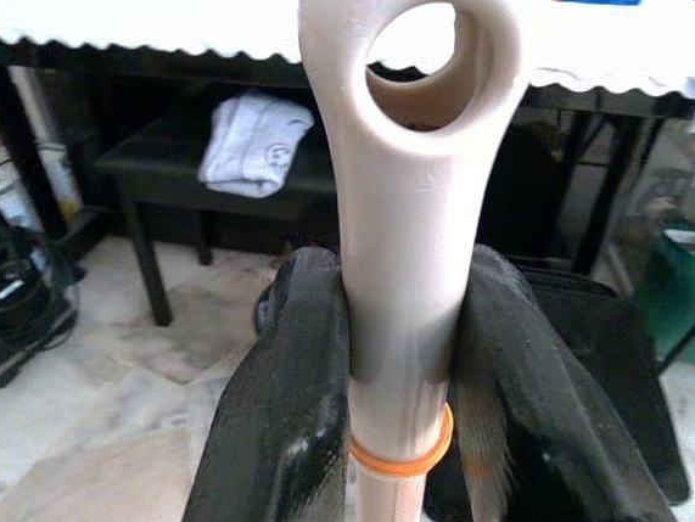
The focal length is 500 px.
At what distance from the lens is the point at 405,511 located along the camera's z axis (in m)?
0.127

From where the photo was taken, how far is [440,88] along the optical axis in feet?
0.224

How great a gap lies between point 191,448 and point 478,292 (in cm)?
99.5

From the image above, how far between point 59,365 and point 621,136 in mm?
1258

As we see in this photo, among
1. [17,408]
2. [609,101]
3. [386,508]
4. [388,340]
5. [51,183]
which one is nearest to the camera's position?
[388,340]

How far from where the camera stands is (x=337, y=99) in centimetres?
6.0

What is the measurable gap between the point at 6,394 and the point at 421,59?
104.4 cm

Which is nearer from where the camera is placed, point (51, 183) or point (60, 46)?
point (60, 46)

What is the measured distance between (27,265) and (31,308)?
101mm

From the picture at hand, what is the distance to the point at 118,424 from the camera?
38.89 inches

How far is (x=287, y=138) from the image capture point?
901 mm

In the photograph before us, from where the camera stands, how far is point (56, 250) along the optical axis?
1088 millimetres

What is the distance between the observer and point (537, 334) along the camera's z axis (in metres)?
0.067

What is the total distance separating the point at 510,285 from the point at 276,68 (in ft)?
2.739

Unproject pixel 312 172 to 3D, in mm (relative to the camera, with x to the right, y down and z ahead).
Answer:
(-64, -162, 898)

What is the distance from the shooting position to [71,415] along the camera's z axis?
0.999 meters

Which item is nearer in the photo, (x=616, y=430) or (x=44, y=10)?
(x=616, y=430)

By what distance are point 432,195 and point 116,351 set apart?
48.08 inches

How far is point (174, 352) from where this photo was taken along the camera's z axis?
3.758 feet

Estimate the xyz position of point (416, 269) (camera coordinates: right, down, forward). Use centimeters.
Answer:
(1.0, 0.1, 7.1)

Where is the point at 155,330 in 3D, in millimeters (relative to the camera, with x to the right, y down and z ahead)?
(-459, 165, 1198)

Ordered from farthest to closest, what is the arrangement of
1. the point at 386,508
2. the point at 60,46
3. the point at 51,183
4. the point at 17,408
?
the point at 51,183 → the point at 17,408 → the point at 60,46 → the point at 386,508

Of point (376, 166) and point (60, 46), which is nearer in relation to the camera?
point (376, 166)
